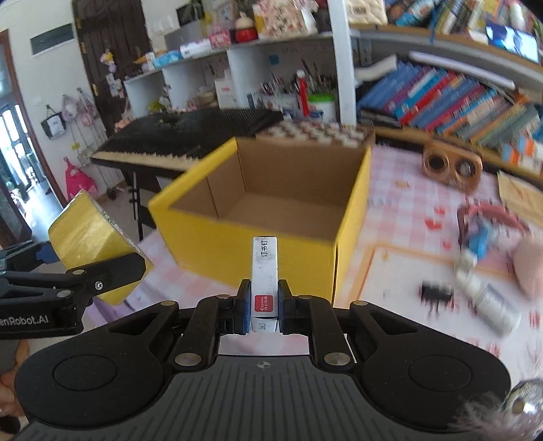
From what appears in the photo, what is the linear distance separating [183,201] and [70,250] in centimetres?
23.6

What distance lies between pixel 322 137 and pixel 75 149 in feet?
7.90

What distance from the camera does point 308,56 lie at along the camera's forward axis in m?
0.81

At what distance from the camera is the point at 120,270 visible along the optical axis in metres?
0.14

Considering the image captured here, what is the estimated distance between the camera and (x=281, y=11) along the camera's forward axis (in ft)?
1.62

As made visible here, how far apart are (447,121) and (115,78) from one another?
84.32 inches

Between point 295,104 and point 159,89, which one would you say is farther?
point 159,89

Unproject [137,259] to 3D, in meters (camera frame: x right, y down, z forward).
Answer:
(-0.079, 0.021, 0.147)

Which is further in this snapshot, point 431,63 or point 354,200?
point 431,63

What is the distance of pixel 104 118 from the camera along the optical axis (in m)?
1.96

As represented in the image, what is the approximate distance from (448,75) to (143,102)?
4.830 feet

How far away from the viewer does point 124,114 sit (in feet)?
5.57

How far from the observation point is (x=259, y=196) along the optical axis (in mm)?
497

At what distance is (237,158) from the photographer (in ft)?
1.50

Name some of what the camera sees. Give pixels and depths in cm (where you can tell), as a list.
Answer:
- pink plush (529, 268)
- small white staple box (265, 268): 13.6 cm
- pink checked tablecloth (407, 217): 38.5 cm
- small can (492, 305)
- tape roll (88, 237): 13.3 cm
- wooden two-hole holder (451, 166): 40.1 cm

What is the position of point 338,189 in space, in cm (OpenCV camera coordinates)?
(12.6, -6.1, 40.6)

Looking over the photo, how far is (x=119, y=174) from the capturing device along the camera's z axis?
7.806 ft

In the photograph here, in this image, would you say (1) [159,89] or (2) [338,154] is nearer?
(2) [338,154]
